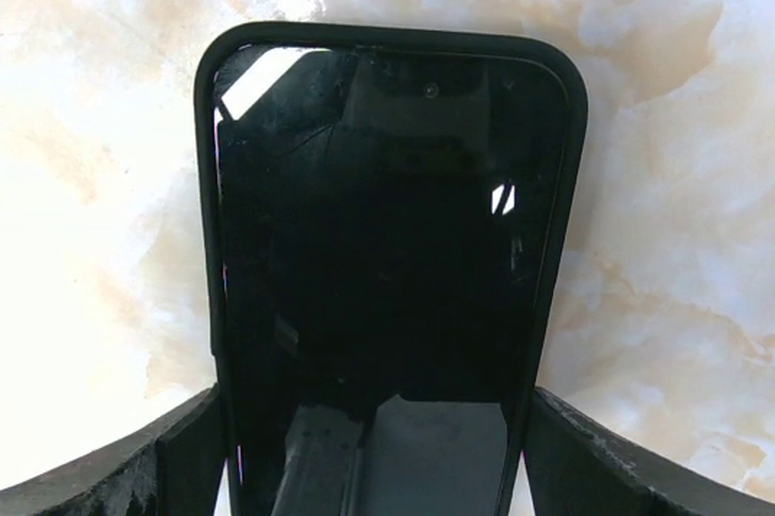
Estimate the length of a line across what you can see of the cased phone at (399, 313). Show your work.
True size ≈ 7.9 cm
Edges: (209, 301), (547, 323)
Size in pixels = √((547 - 209)² + (323 - 301)²) = 339 px
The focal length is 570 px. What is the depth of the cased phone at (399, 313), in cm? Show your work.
Distance = focal length · true size / size in pixels = 570 · 7.9 / 339 = 13.3 cm
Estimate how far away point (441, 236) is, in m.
0.124
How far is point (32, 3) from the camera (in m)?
0.109
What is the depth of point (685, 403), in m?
0.152
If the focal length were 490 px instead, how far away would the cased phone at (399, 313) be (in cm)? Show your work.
Distance = focal length · true size / size in pixels = 490 · 7.9 / 339 = 11.4 cm
